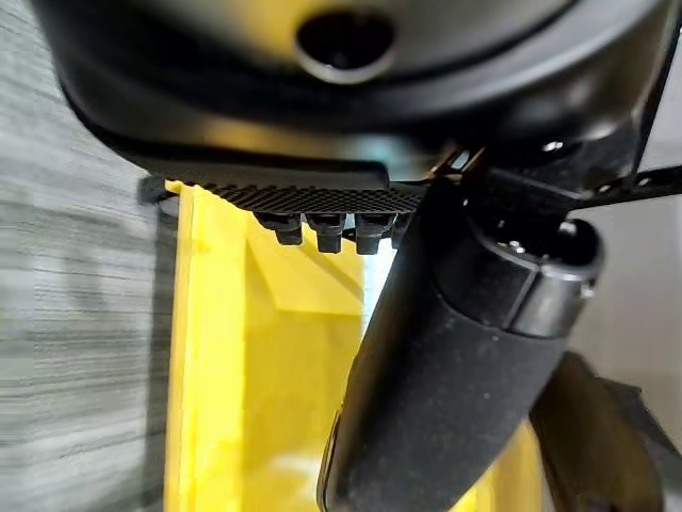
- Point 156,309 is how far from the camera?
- I'd estimate 62.7 cm.
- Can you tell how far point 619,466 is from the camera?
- I'd say 7.1 cm.
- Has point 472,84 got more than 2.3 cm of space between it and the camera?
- Yes
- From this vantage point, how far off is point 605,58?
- About 4.0 cm from the camera.
